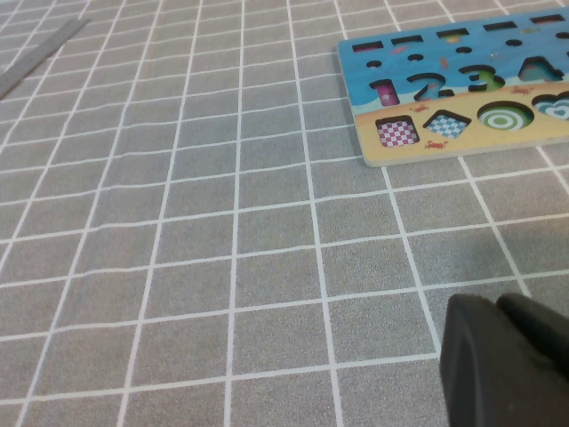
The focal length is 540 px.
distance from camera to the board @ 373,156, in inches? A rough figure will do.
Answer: 13 in
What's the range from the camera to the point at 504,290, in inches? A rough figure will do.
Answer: 10 in
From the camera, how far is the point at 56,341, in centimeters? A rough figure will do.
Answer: 28 cm
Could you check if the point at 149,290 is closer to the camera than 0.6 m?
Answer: yes
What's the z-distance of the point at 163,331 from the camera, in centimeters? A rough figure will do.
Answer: 27 cm
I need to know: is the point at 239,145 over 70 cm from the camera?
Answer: no
